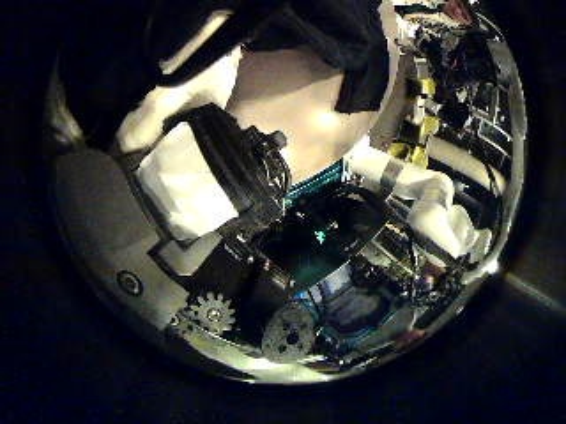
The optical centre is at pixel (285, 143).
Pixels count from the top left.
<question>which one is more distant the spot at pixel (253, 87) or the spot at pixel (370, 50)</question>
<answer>spot at pixel (370, 50)</answer>
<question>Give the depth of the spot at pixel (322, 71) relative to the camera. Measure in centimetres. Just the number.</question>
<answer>19.3</answer>
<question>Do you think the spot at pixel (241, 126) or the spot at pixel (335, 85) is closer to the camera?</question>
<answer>spot at pixel (241, 126)</answer>
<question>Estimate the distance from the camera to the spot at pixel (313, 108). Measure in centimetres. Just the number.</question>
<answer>20.7</answer>
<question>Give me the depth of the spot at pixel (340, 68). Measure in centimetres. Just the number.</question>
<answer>19.7</answer>
